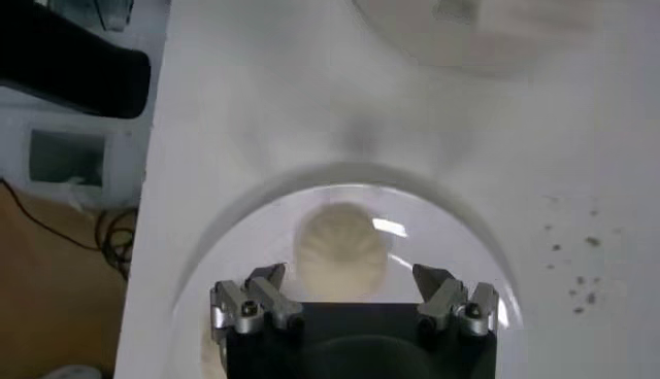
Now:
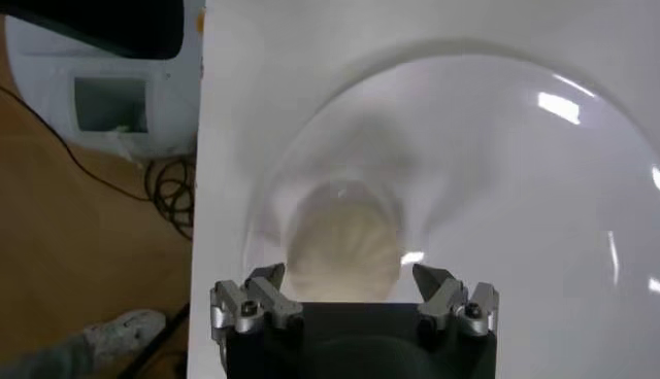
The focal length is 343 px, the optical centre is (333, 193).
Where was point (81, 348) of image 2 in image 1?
out of view
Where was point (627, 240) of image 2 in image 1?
hidden
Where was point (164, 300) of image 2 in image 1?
[102, 355]
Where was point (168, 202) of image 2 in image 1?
[118, 251]
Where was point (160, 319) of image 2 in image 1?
[95, 376]
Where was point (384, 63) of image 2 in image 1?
[298, 178]
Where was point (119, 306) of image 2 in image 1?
[48, 362]
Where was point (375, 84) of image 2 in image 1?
[286, 201]
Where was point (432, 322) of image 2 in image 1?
on the gripper
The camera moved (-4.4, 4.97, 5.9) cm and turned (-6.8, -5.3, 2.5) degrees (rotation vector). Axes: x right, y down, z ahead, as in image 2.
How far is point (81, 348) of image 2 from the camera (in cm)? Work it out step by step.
Same point in image 1: out of view, so can't triangulate
Estimated depth ≈ 91.9 cm
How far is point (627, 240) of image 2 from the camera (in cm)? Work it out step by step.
Same point in image 1: hidden, so can't triangulate
Estimated depth ≈ 25.3 cm
